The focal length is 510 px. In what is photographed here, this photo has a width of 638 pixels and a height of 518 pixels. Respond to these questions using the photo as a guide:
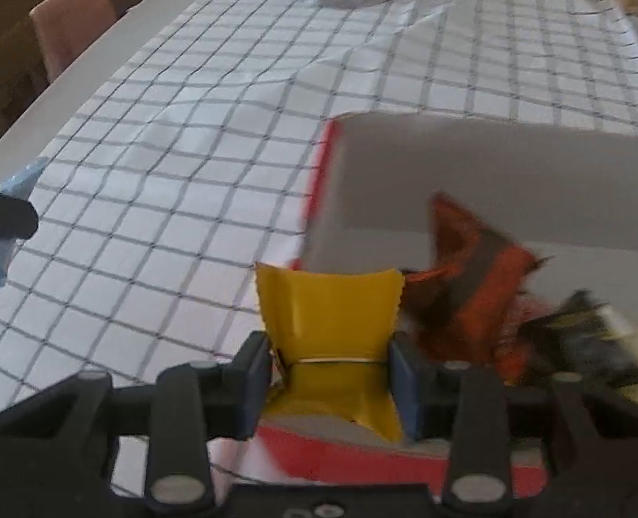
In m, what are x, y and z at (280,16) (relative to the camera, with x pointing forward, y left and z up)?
(0.671, 0.057, 0.344)

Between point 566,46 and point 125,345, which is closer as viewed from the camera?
point 125,345

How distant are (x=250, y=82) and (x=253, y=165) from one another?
0.443ft

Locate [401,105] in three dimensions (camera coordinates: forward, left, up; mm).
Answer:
(505, -85, 157)

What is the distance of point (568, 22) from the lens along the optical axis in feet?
2.009

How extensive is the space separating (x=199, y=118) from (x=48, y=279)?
9.12 inches

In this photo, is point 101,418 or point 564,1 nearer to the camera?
point 101,418

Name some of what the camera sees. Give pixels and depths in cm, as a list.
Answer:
- yellow packet [332,333]: 14.2 cm
- open red box [506,175]: 34.3 cm

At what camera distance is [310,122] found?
0.507 metres

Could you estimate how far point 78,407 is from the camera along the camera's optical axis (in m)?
0.076

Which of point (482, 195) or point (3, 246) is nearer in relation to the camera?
point (3, 246)

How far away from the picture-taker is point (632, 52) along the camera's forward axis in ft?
1.798

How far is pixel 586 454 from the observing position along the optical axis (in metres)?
0.061

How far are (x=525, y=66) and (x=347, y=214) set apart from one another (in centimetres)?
33.0

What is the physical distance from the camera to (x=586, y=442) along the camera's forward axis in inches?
2.54

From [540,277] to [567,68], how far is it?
32.9 cm

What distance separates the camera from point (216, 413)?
0.095 m

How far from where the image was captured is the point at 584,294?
28.2 centimetres
